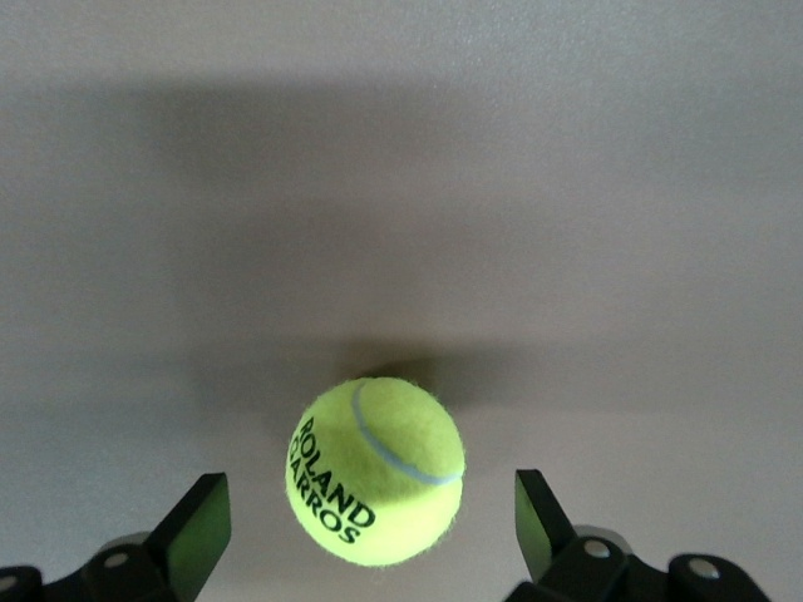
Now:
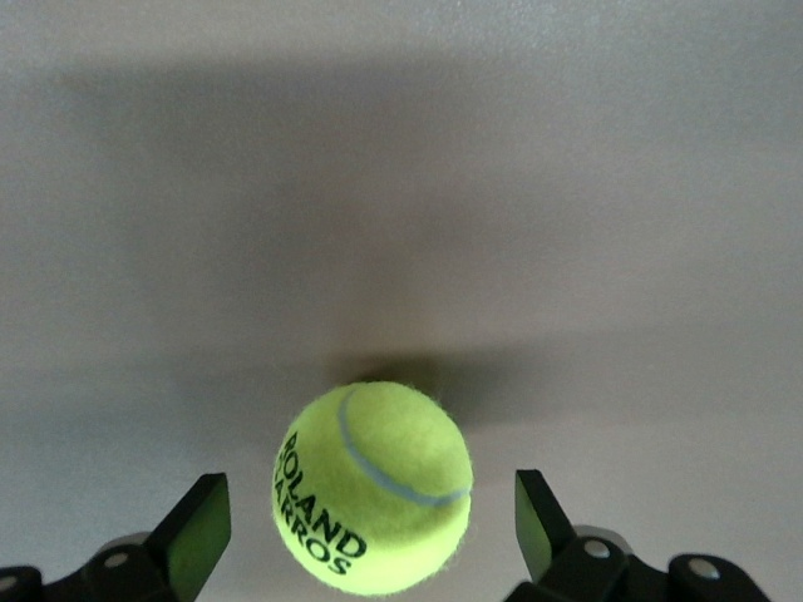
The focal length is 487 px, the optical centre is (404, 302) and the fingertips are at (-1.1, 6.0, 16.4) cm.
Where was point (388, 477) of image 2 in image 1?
[396, 456]
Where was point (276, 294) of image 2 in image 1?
[295, 294]
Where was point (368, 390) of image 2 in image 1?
[377, 383]
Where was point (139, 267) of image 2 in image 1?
[167, 267]
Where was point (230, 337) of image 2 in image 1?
[248, 332]
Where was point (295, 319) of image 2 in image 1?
[311, 317]
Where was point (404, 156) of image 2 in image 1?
[413, 176]
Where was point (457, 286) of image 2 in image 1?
[458, 295]
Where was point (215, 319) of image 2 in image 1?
[235, 315]
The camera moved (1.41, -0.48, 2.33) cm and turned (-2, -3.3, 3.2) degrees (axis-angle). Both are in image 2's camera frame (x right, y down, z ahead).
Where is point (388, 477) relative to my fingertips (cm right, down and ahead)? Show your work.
Match in image 1: (396, 456)
Lens distortion: small
Without the rotation = (396, 456) rotated by (2, 3.3, -3.2) degrees = (432, 437)
Shift in x = 432 - 388 = 44 px
Pixels from centre = 432 - 404 = 28 px
Depth = (focal length * move right - pixels from centre * move ahead) / shift = (487 * 1.41 - 28 * 2.33) / 44 = (686.67 - 65.24) / 44 = 621.43 / 44 = 14.1 cm
Right of the camera = (x - centre x) * depth / focal length = (388 - 404) * 14.1 / 487 = -0.5 cm
Down from the camera = (y - centre y) * depth / focal length = (477 - 302) * 14.1 / 487 = 5.1 cm
From the fingertips = (right, down, depth) - fingertips = (-0.5, 5.1, 14.1) - (-1.1, 6.0, 16.4) = (0.6, -0.9, -2.3) cm
Between the fingers? maybe
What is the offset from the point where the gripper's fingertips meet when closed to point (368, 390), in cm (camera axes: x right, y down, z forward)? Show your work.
Match in image 1: (377, 383)
Lens distortion: small
Without the rotation = (377, 383) rotated by (2, 3.3, -3.2) degrees = (409, 366)
Shift in x = 409 - 368 = 41 px
Pixels from centre = 409 - 404 = 5 px
Depth = (focal length * move right - pixels from centre * move ahead) / shift = (487 * 1.41 - 5 * 2.33) / 41 = (686.67 - 11.65) / 41 = 675.02 / 41 = 16.5 cm
Right of the camera = (x - centre x) * depth / focal length = (368 - 404) * 16.5 / 487 = -1.2 cm
Down from the camera = (y - centre y) * depth / focal length = (390 - 302) * 16.5 / 487 = 3.0 cm
From the fingertips = (right, down, depth) - fingertips = (-1.2, 3.0, 16.5) - (-1.1, 6.0, 16.4) = (-0.1, -3.0, 0.1) cm
Between the fingers? no
